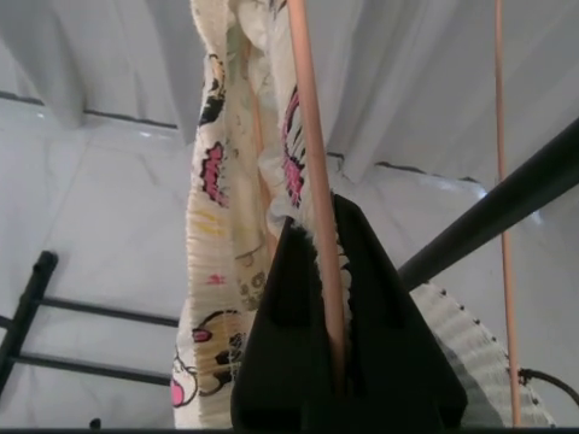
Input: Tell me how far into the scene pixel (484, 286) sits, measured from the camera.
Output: 1162 mm from the camera.
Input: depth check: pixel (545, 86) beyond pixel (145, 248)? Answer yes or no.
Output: no
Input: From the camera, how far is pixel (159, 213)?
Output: The depth is 1132 mm.
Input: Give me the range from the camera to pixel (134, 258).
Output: Somewhere near 1075 mm.
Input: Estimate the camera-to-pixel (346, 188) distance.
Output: Depth: 1231 mm.
